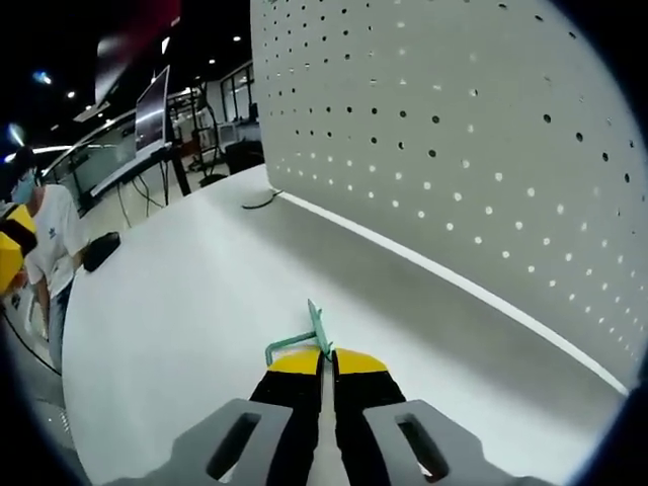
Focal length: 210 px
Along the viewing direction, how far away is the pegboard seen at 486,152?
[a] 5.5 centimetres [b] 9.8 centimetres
[b] 9.8 centimetres
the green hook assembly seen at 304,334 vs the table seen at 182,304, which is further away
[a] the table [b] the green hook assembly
[a] the table
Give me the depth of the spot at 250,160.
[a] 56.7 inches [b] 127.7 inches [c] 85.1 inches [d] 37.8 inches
[c] 85.1 inches
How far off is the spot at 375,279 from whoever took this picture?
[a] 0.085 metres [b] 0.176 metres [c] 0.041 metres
[b] 0.176 metres
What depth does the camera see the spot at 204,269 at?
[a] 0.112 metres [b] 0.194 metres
[b] 0.194 metres
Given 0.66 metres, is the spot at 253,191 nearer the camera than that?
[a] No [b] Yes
[b] Yes
